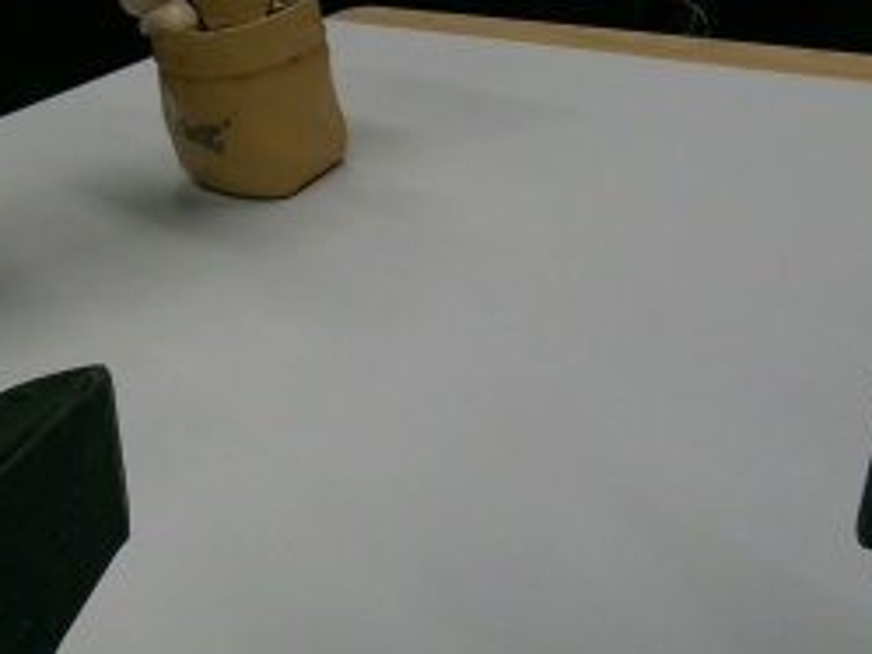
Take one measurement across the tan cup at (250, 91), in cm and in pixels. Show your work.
Physical size ~ 7.8 cm
Edge pixels: (162, 110), (330, 75)
Size in the image = sqrt((330 - 162)**2 + (110 - 75)**2) = 172 px
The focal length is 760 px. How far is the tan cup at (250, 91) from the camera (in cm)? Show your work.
Distance = focal length * physical size / size in the image = 760 * 7.8 / 172 = 34.5 cm
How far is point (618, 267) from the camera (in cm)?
26.7
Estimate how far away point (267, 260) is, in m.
0.306
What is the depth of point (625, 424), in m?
0.208
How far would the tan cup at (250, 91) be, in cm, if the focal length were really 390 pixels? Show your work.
Distance = focal length * physical size / size in the image = 390 * 7.8 / 172 = 17.7 cm
